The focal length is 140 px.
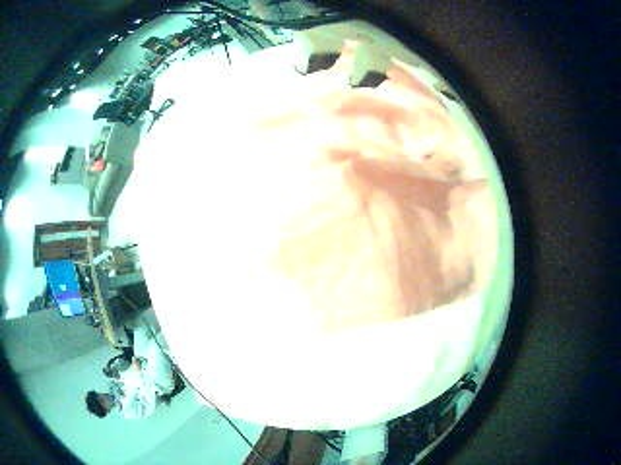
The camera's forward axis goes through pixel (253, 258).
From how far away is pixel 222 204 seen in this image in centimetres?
16.3

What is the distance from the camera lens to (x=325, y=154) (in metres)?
0.09

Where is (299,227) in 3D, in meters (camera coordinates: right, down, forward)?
(0.039, -0.026, 0.119)

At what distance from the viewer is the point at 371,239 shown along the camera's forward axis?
93 millimetres

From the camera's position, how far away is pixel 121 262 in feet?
5.70

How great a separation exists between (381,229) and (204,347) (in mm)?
289

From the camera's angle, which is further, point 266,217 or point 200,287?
point 200,287

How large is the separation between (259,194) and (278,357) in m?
0.19

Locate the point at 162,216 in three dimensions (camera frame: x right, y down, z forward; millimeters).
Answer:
(-163, -75, 226)

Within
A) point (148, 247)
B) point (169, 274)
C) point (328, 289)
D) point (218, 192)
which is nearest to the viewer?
point (328, 289)

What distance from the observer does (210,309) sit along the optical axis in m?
0.20

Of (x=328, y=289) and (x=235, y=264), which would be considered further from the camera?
(x=235, y=264)

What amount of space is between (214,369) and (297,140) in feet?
1.12

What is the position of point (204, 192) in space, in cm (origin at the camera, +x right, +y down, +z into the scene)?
(-6.5, -8.6, 17.6)

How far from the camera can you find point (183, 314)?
0.759 feet

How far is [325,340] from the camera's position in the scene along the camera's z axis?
135mm

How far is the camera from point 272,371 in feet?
0.55

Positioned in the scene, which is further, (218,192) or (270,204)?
(218,192)

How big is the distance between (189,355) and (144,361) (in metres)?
0.93

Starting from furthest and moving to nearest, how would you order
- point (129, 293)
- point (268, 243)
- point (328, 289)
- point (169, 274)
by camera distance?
point (129, 293) → point (169, 274) → point (268, 243) → point (328, 289)

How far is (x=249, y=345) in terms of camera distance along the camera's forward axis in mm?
178

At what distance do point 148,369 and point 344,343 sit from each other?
48.09 inches

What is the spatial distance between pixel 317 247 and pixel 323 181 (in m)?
0.06
